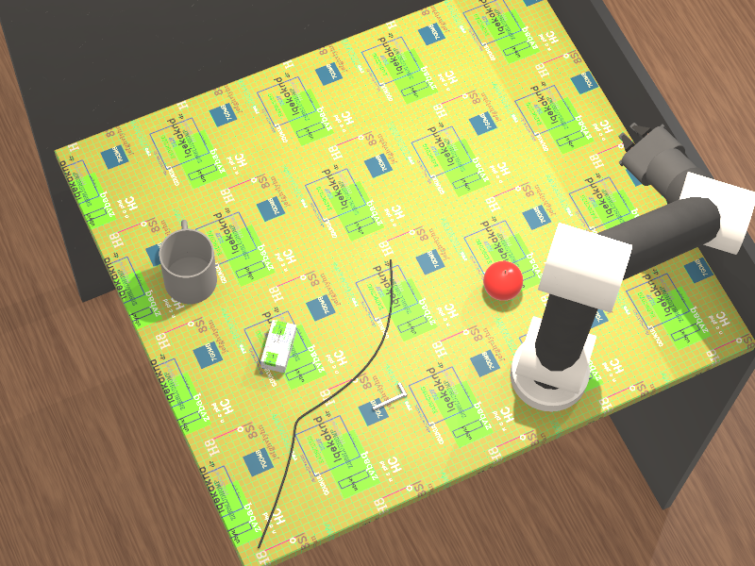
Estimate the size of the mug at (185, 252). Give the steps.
True size ≈ 14.4 cm
Endpoints: (182, 220), (192, 303)
Apparent size = sqrt((192 - 182)^2 + (303 - 220)^2) = 84 px
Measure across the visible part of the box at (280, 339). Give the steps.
True size ≈ 8.4 cm
Endpoints: (272, 369), (285, 323)
Apparent size = sqrt((285 - 272)^2 + (369 - 323)^2) = 48 px
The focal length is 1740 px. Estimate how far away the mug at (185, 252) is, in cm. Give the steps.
Depth = focal length * true size / apparent size = 1740 * 14.4 / 84 = 298.3 cm
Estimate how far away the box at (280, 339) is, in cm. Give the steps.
Depth = focal length * true size / apparent size = 1740 * 8.4 / 48 = 304.5 cm
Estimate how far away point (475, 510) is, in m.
3.80
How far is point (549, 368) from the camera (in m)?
2.81
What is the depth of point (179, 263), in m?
3.01
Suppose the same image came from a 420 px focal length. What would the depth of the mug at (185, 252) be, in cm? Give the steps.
Depth = focal length * true size / apparent size = 420 * 14.4 / 84 = 72.0 cm
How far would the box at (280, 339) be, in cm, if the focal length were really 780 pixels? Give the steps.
Depth = focal length * true size / apparent size = 780 * 8.4 / 48 = 136.5 cm
